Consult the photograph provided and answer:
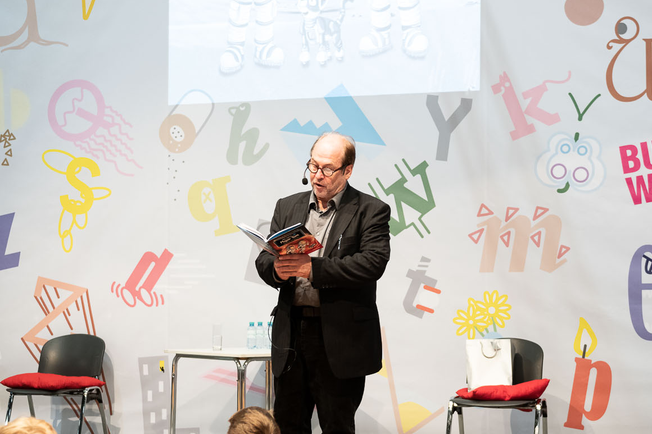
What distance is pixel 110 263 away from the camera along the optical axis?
5.42 metres

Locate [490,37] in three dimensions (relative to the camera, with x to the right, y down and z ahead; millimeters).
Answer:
(957, -1044, 4929)

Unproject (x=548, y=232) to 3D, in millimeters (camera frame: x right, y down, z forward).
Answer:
(1271, 90, 4798)

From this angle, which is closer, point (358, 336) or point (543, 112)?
point (358, 336)

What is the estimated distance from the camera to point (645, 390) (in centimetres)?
465

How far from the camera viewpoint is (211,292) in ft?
17.2

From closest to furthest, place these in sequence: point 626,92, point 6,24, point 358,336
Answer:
point 358,336 → point 626,92 → point 6,24

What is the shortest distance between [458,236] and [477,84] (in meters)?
0.89

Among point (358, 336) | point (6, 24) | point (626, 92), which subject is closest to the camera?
point (358, 336)

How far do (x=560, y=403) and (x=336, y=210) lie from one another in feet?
7.31

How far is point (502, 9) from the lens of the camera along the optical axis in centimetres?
493

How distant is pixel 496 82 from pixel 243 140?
1.56m

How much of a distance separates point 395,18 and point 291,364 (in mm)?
2588

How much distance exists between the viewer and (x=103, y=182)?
5.46 metres

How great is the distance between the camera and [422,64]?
197 inches

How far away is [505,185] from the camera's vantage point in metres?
4.87

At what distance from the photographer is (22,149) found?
561 cm

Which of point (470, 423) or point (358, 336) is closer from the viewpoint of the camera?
point (358, 336)

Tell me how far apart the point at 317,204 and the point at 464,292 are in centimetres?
182

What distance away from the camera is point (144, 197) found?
5.38 m

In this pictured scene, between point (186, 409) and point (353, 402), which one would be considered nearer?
point (353, 402)

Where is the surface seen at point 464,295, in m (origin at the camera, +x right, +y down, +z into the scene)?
(0.80, 0.45, 4.87)

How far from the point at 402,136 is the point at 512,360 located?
1.44 metres
